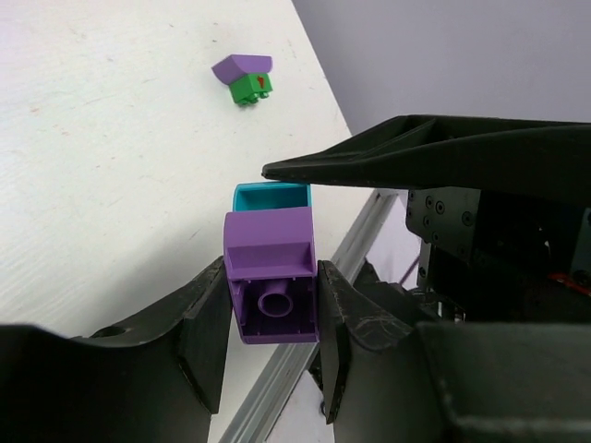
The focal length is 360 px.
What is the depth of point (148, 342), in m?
0.06
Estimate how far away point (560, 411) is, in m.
0.03
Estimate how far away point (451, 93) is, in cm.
53.5
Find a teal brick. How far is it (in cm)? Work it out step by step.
Pixel: (271, 197)
Edges: (234, 197), (310, 193)
Size in the image = √((310 − 234)² + (197 − 193)²) = 76 px
True size ≈ 3.3 cm
Depth = focal length × true size ÷ size in the image = 360 × 3.3 ÷ 76 = 15.6 cm
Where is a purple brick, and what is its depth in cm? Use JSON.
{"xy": [273, 285], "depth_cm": 13.5}
